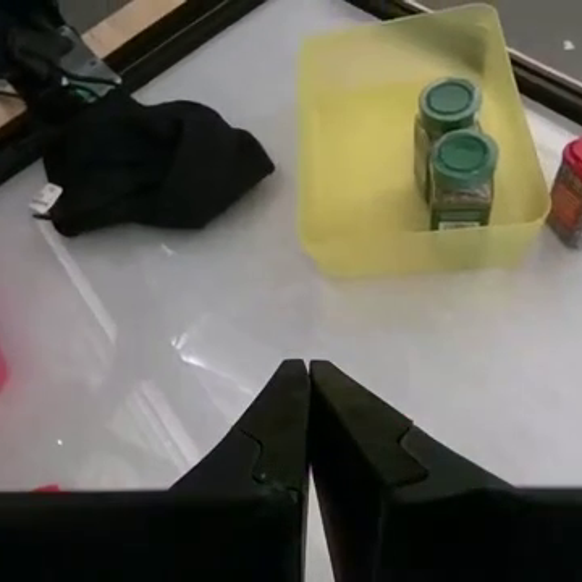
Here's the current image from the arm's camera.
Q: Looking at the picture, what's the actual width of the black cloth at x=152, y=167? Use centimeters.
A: 12.0 cm
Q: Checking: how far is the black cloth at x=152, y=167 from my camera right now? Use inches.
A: 20.2 in
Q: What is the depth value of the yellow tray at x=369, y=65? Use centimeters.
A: 54.3 cm
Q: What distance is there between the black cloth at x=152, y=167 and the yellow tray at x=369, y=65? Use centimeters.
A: 24.8 cm
